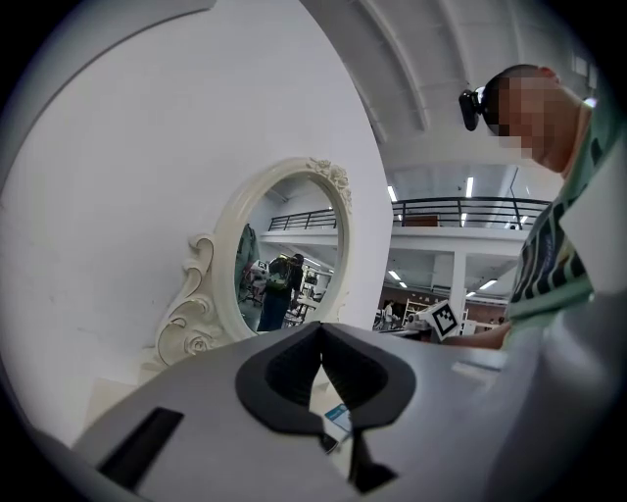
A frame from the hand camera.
### Check if the surface at (x=428, y=201) is closer to camera than the surface at (x=340, y=129).
1. Yes
2. No
2. No

### Find the depth of the surface at (x=261, y=304).
1. 39.8 centimeters
2. 66.1 centimeters
1. 39.8 centimeters

### Can you tell how far the surface at (x=224, y=223) is from the camera?
1. 121.6 centimeters
2. 28.2 centimeters
3. 45.9 centimeters
4. 74.7 centimeters
2. 28.2 centimeters

### Find the real distance, not the image one, between the surface at (x=288, y=333) and the surface at (x=340, y=129).
1. 227.4 centimeters
2. 138.4 centimeters
3. 84.3 centimeters
3. 84.3 centimeters

### The surface at (x=407, y=247) is how far from the camera?
1. 486.5 centimeters
2. 293.7 centimeters
3. 805.9 centimeters
2. 293.7 centimeters

### The surface at (x=288, y=333) and the surface at (x=295, y=153): which is further from the camera?
1. the surface at (x=295, y=153)
2. the surface at (x=288, y=333)
1. the surface at (x=295, y=153)

### Report the point-to-point distance between the surface at (x=224, y=223) and the surface at (x=428, y=201).
1. 922.0 centimeters
2. 94.9 centimeters
3. 432.2 centimeters
4. 202.5 centimeters
3. 432.2 centimeters

